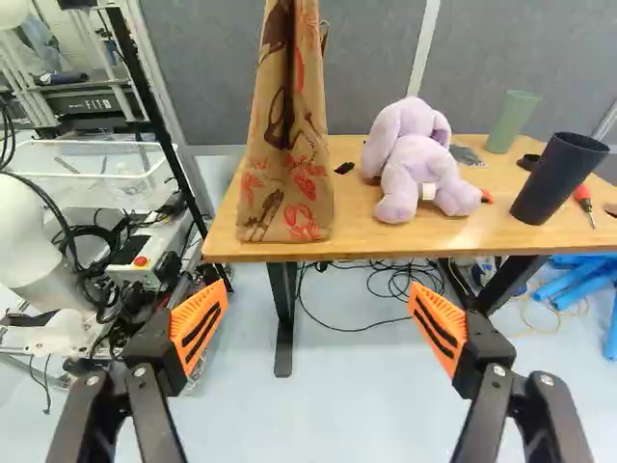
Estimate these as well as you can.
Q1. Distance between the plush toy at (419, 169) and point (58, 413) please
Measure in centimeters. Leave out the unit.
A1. 139.0

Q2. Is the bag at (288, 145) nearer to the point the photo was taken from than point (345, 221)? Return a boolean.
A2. True

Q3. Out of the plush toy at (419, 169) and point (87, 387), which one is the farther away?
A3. plush toy at (419, 169)

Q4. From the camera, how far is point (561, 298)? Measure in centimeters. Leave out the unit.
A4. 111.5

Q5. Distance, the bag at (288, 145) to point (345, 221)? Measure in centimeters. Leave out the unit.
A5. 20.8

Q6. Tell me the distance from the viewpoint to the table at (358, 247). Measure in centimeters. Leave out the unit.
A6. 43.0

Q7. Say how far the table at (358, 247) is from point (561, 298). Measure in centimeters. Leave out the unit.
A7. 135.0

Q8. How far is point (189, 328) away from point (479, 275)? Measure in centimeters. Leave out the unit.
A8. 132.9

